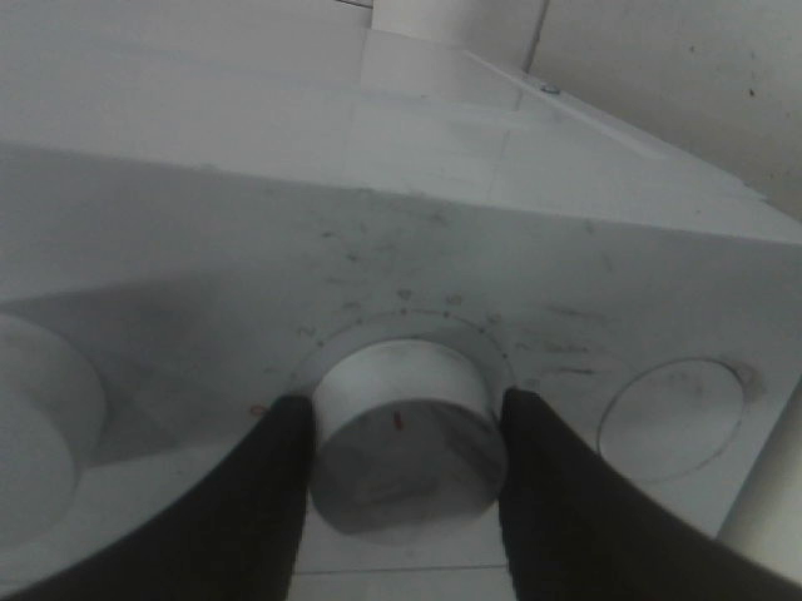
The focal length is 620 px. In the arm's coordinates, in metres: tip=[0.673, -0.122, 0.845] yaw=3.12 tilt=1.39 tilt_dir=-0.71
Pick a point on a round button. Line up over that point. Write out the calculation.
Round button: at (677, 420)
Going straight down, the gripper lands at: (401, 439)
Offset right in the picture ~ -0.004 m
Offset up in the picture ~ 0.006 m
Picture right, in the arm's axes = (cos(yaw), sin(yaw)) = (cos(3.12), sin(3.12)) = (-1.000, 0.022)
Picture up, in the arm's axes = (-sin(yaw), cos(yaw)) = (-0.022, -1.000)
Move = offset right * picture right + offset up * picture up = -0.004 * (-1.000, 0.022) + 0.006 * (-0.022, -1.000) = (0.004, -0.006) m
Goal = tip + move = (0.673, -0.122) + (0.004, -0.006) = (0.677, -0.128) m
Length of the move = sqrt(0.004**2 + (-0.006)**2) = 0.007 m
Lined up before the move (within 0.02 m)? 0.007 < 0.02, so yes
